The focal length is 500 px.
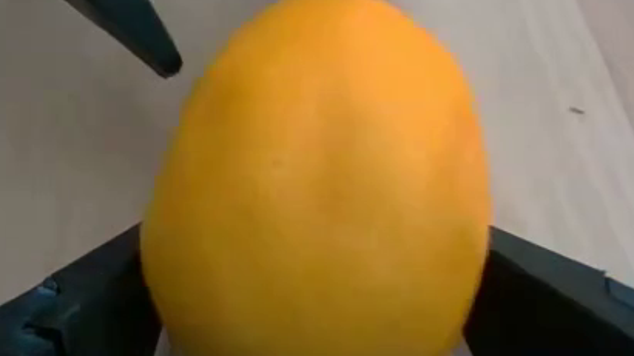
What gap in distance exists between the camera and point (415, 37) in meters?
0.084

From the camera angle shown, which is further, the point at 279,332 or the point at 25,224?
the point at 25,224

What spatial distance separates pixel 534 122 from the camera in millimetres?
124

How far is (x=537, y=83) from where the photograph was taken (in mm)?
127

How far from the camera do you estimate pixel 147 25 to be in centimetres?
8.9

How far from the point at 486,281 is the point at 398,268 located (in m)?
0.027

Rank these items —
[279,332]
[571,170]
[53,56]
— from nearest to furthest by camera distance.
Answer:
[279,332]
[571,170]
[53,56]

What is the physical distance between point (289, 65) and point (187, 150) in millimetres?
21

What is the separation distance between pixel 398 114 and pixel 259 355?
0.040 meters

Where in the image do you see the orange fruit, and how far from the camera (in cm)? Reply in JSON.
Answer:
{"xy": [318, 204], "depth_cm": 7.0}

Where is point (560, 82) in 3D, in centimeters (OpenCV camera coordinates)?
(5.8, -2.3, 12.7)

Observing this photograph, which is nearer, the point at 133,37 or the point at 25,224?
the point at 133,37

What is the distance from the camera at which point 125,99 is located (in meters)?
0.134

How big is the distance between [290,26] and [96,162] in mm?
75

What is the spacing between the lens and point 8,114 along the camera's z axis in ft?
0.444

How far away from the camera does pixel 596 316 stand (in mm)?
69

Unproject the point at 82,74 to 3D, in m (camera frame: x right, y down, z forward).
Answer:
(-0.069, -0.030, 0.139)

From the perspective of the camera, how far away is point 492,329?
0.091 metres
